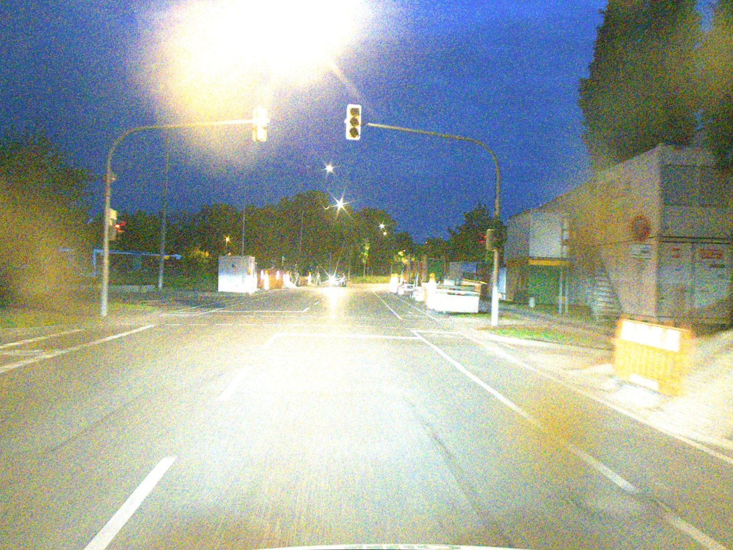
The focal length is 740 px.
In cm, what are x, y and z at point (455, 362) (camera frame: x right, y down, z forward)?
(152, 142, 1263)

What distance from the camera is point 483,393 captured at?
941 cm

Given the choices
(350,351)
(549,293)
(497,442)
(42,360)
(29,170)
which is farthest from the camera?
(549,293)

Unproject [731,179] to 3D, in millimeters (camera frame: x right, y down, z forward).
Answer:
(11593, -2871, 23497)

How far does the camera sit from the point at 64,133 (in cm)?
3065

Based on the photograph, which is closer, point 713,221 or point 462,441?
point 462,441

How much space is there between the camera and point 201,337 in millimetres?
16044

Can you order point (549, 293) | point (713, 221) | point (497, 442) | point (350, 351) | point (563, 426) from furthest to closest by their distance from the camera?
1. point (549, 293)
2. point (713, 221)
3. point (350, 351)
4. point (563, 426)
5. point (497, 442)

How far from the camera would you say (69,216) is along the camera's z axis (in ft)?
105

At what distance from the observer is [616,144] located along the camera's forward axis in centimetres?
3354

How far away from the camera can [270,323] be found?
2007cm

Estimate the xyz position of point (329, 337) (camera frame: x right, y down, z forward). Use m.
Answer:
(-0.83, 1.32, 16.51)

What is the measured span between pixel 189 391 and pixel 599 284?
899 inches

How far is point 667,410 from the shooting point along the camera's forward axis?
27.5 feet

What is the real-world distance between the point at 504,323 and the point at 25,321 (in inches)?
534

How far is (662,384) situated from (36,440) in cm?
735

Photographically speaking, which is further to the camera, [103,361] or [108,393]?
[103,361]

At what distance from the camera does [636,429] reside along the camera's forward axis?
302 inches

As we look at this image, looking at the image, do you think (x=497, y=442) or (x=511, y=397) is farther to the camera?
(x=511, y=397)

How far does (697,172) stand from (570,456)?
19759 millimetres

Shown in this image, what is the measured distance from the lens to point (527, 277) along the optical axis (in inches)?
1786

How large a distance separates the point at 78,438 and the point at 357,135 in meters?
17.9

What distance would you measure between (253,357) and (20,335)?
6.83 meters
